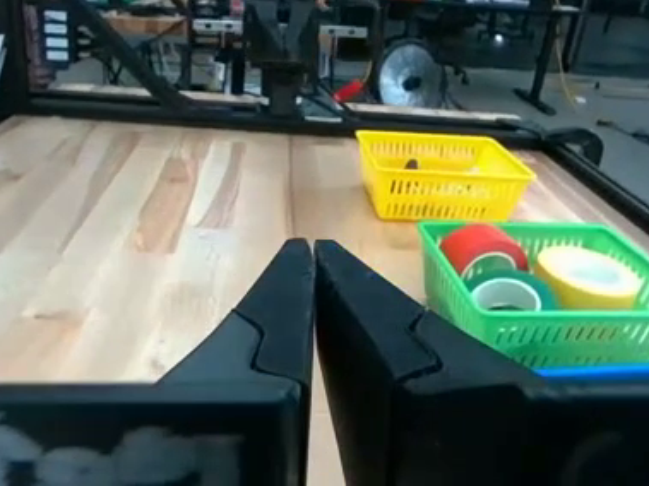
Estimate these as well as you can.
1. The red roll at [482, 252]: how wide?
3.2 cm
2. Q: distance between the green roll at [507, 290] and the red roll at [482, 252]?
2.9 cm
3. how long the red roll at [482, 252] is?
5.0 cm
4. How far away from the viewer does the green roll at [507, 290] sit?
36.5 cm
